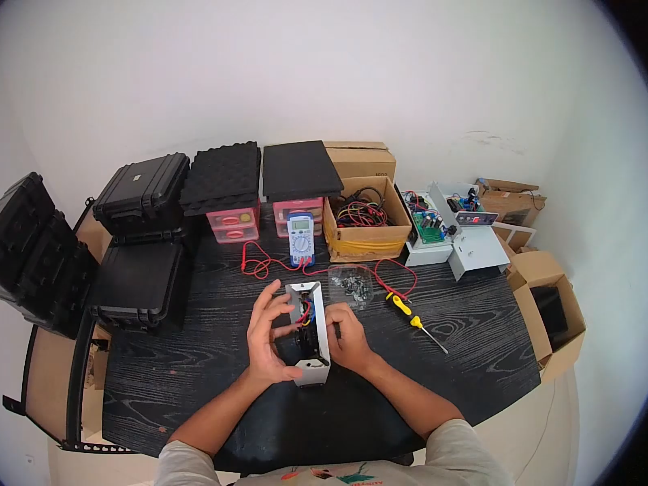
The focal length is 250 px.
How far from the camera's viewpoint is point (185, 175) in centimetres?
59.7

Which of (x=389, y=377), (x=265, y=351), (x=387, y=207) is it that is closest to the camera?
(x=265, y=351)

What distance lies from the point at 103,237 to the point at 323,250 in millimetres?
768

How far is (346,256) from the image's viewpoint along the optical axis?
646 mm

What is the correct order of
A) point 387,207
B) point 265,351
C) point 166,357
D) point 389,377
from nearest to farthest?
point 265,351 → point 389,377 → point 166,357 → point 387,207

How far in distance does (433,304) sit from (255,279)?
47.8 centimetres

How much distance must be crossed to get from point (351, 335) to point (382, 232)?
11.25 inches

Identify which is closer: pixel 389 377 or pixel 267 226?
pixel 389 377

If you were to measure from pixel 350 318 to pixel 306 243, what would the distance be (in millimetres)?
286

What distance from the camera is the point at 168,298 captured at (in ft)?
1.486

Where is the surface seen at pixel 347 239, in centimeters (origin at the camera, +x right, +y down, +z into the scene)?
(5.7, -0.7, 59.6)

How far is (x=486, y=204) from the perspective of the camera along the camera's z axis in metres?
1.414

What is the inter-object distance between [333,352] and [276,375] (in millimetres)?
119

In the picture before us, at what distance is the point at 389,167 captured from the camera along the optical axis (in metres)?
1.041

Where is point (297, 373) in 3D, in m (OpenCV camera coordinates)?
(-0.031, 0.171, 0.292)

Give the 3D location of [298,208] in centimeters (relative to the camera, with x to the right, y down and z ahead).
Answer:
(-6.6, -9.2, 65.0)

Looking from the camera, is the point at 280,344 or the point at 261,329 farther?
the point at 280,344

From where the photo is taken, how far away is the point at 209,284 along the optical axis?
1.971 feet

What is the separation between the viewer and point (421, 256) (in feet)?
2.103

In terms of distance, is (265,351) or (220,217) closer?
(265,351)

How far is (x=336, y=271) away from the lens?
2.109 ft

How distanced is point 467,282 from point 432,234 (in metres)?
0.181

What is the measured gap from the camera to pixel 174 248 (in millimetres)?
532
